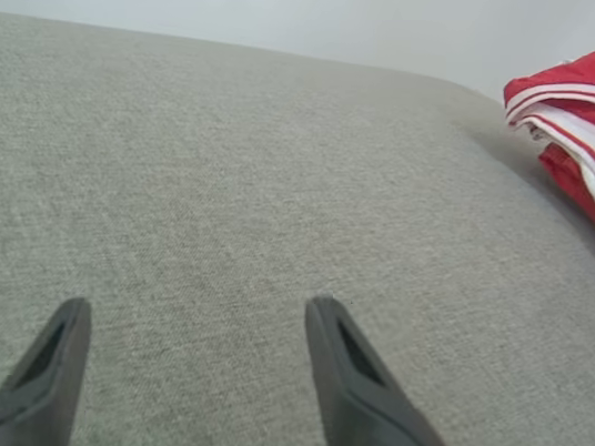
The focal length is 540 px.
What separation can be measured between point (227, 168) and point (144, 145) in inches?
1.38

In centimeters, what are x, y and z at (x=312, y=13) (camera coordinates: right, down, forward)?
(1.2, -22.1, 62.6)

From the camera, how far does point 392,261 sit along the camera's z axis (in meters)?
0.227

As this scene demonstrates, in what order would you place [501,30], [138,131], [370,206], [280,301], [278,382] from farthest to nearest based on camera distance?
[501,30], [370,206], [138,131], [280,301], [278,382]

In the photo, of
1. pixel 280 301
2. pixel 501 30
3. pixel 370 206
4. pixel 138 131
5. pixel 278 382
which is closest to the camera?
pixel 278 382

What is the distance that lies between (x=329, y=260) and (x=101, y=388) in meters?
0.109

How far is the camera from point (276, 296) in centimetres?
17.6

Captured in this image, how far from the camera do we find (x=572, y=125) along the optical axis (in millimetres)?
351

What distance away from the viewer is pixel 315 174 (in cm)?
25.8

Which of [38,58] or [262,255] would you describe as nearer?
[262,255]

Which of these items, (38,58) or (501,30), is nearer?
(38,58)

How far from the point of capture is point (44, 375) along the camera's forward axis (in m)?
0.079

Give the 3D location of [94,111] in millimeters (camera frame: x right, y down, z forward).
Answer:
(-83, -46, 217)

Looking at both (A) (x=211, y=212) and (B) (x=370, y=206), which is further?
(B) (x=370, y=206)

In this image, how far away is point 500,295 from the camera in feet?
0.809

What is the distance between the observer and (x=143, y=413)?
117mm

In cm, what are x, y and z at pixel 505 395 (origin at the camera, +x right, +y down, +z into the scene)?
(6.9, 5.9, 19.0)

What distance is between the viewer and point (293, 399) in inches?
5.68

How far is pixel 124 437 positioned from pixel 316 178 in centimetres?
16.8

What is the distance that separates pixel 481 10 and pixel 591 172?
501mm

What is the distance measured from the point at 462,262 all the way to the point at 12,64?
21.2 cm

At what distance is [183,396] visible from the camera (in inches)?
4.97

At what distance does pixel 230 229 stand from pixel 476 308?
10.6cm
